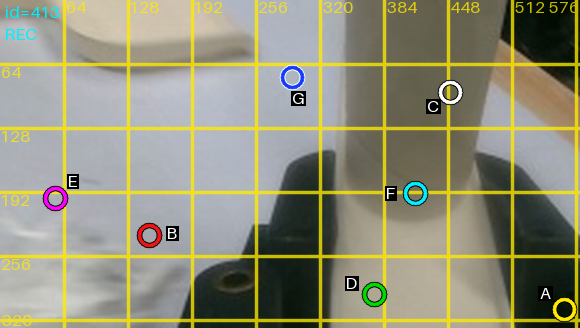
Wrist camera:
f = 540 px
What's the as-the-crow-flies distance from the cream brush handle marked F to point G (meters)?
0.257 meters
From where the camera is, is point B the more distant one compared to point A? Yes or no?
Yes
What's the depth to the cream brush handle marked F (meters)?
0.090 meters
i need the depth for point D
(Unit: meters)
0.081 meters
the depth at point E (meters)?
0.243 meters
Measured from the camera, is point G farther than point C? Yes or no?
Yes
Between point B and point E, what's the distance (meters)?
0.044 meters
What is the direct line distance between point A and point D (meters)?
0.028 meters
